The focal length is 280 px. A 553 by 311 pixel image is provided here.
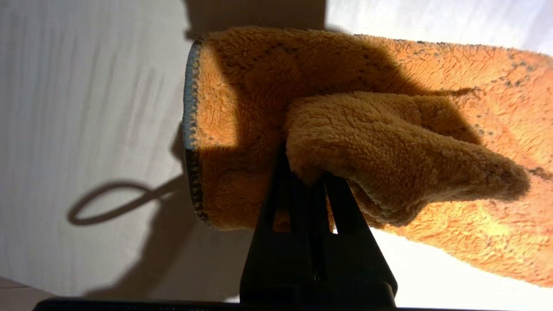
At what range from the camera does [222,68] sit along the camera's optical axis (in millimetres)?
120

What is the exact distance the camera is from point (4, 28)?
0.15m

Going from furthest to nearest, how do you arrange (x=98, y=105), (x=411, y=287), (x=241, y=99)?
(x=411, y=287), (x=98, y=105), (x=241, y=99)

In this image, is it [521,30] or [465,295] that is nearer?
[521,30]

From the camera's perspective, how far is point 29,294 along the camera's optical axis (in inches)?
9.08

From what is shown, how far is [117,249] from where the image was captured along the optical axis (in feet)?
0.67

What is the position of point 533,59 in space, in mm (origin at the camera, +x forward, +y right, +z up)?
(133, 122, 48)

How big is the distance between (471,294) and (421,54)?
0.581 ft

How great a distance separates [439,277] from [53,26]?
0.922 feet

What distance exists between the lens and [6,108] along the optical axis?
16.5 cm

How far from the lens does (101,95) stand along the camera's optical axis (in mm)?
159

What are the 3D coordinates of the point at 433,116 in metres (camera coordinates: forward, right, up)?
(0.131, 0.073, 0.020)

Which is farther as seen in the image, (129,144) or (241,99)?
(129,144)

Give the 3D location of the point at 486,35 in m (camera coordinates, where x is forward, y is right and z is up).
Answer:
(0.138, 0.103, 0.062)

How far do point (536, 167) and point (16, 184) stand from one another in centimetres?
31.6

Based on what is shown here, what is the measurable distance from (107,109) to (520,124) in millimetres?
224

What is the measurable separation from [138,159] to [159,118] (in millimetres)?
32

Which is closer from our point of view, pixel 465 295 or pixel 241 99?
pixel 241 99

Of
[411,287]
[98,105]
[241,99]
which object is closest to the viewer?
[241,99]

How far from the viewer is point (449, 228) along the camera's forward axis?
0.485 ft

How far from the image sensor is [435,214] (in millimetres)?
145

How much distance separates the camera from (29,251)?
0.682ft

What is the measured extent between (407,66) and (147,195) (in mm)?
168
